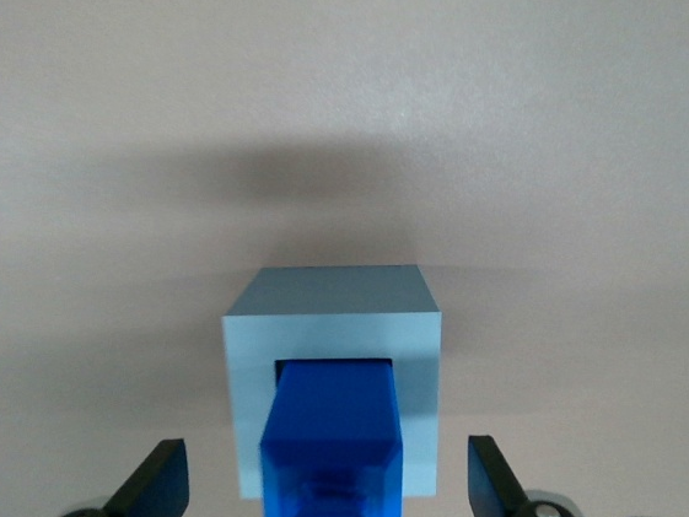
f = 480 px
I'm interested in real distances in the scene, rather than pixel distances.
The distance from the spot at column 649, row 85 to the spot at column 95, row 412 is 38cm.
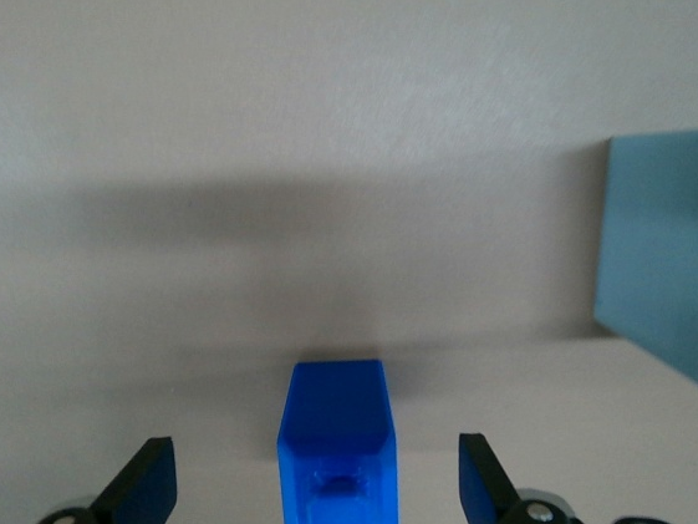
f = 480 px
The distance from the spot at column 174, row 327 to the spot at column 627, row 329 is 22cm.
